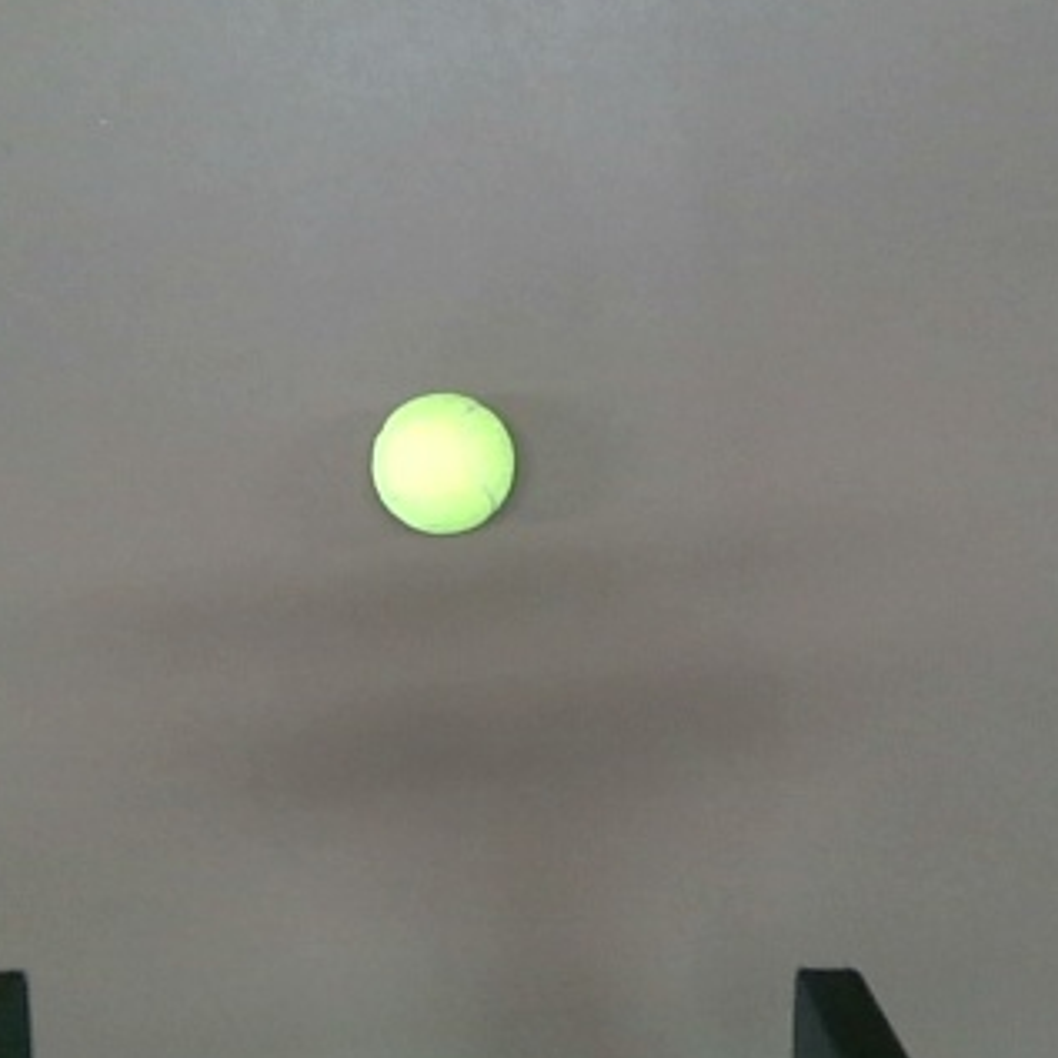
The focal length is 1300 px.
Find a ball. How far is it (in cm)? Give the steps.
Position in the image: (442, 465)
Opposite edges: (434, 536), (452, 390)
Span in the image = sqrt((452 - 434)**2 + (536 - 390)**2) = 147 px
Real span ~ 6.9 cm
Distance from the camera = focal length * real span / span in the image = 1300 * 6.9 / 147 = 61.0 cm
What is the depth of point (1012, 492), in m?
0.64
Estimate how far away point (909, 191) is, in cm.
60.4
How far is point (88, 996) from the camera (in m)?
0.69
